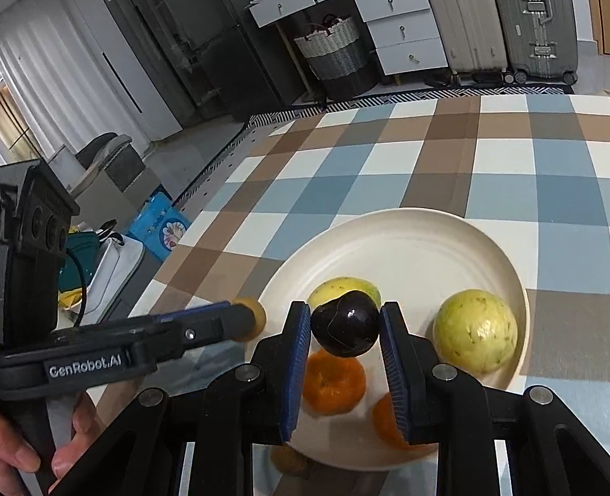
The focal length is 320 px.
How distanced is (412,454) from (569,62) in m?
1.754

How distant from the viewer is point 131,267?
28.47 inches

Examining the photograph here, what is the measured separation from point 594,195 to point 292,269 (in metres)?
0.282

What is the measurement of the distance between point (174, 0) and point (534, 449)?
278.8 centimetres

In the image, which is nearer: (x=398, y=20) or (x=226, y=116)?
(x=398, y=20)

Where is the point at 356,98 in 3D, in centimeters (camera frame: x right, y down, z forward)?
(30.6, -93.6, 185.2)

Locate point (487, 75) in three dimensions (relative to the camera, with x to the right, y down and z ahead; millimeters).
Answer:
(928, -901, 1307)

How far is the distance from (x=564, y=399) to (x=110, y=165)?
2099mm

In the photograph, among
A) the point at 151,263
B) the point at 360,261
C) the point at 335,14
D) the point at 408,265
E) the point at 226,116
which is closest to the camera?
the point at 408,265

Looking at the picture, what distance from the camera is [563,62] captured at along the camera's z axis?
974 mm

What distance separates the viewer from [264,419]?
0.071 m

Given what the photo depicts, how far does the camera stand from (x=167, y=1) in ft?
5.893

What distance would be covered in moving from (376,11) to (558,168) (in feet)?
5.224

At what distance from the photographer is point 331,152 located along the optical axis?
16.95 inches

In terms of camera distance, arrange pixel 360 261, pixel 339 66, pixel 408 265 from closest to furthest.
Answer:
pixel 408 265, pixel 360 261, pixel 339 66

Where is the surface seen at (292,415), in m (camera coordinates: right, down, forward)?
(-0.004, 0.044, 0.077)

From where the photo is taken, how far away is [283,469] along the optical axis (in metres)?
0.166

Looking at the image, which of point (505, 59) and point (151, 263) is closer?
point (151, 263)

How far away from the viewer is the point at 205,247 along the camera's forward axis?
0.409 metres

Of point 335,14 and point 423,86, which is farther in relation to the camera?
point 335,14

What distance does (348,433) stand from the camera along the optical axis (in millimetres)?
178

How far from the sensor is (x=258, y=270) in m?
0.330

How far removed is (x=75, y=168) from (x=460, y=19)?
6.809 ft
